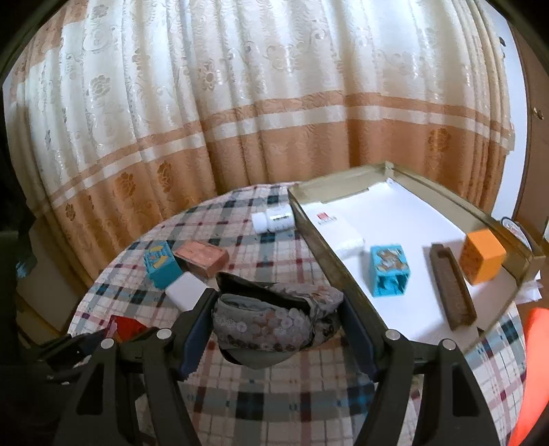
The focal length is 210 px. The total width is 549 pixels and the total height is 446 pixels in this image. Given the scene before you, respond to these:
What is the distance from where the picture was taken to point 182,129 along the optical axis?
47.1 centimetres

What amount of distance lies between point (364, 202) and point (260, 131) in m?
0.262

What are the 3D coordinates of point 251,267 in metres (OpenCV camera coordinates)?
(-0.030, 0.037, 0.248)

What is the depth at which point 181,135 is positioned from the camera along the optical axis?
1.587ft

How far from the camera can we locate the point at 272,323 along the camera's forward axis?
0.251 ft

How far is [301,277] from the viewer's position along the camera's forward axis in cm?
22.4

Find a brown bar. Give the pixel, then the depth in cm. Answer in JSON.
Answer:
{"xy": [452, 288], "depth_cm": 13.7}

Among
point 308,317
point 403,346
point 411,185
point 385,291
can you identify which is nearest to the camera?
point 403,346

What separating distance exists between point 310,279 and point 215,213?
0.225m

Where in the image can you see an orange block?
[482,256]

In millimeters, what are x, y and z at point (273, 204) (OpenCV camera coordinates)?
(-6, -55, 365)

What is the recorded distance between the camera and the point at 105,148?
421 mm

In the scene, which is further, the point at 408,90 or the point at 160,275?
the point at 408,90

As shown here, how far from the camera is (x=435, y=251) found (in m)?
0.174

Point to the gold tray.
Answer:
[318, 247]

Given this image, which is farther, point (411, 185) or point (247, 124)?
point (247, 124)

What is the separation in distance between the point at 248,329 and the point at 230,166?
45.1cm

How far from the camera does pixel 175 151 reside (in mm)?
503

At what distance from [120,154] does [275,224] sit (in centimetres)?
55.1

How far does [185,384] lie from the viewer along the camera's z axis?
0.440ft

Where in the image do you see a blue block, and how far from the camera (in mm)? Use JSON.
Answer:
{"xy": [389, 270], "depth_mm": 156}
